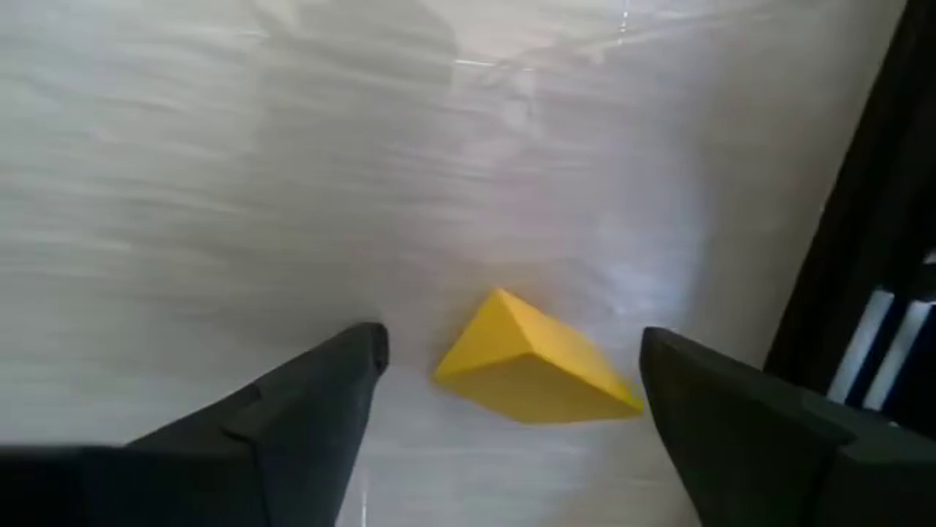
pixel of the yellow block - column 533, row 368
